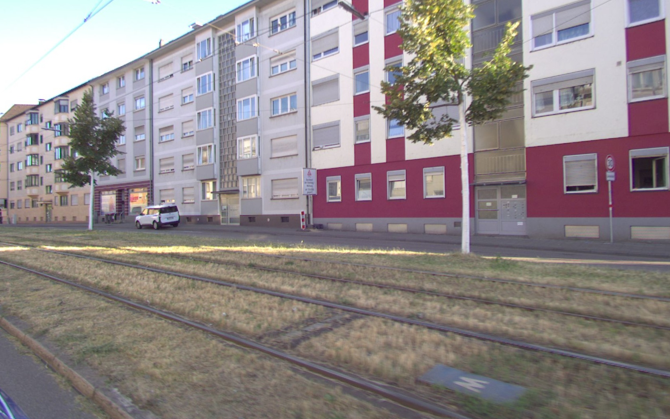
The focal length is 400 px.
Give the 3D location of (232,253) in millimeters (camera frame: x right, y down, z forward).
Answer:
(-2657, 1117, 10340)

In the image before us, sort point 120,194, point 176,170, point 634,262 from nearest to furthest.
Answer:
point 634,262 < point 176,170 < point 120,194

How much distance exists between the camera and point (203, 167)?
3142 cm

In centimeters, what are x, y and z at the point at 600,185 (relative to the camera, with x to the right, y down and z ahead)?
(1020, -88, 1582)

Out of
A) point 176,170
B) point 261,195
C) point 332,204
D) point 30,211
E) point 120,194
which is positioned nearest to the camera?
point 332,204

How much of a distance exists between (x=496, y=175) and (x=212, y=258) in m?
13.8

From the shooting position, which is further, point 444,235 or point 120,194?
point 120,194

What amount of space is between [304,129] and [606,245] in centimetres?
1719

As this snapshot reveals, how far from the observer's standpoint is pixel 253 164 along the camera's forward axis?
27903 millimetres

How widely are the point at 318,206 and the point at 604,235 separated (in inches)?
576

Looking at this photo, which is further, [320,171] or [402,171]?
[320,171]

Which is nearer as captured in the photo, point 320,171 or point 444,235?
point 444,235

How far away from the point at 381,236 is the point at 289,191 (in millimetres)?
9370

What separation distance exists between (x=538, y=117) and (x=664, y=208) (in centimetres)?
542

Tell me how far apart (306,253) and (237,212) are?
796 inches

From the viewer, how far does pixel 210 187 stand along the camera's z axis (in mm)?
33260

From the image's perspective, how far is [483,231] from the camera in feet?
61.5

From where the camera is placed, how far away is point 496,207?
18.4 meters

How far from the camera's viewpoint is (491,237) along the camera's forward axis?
57.5ft

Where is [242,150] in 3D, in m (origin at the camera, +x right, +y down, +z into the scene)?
(-6.76, -4.11, 28.75)

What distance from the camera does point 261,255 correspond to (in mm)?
9759

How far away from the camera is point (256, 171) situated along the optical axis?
91.0ft

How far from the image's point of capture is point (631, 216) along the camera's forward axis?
50.0 feet
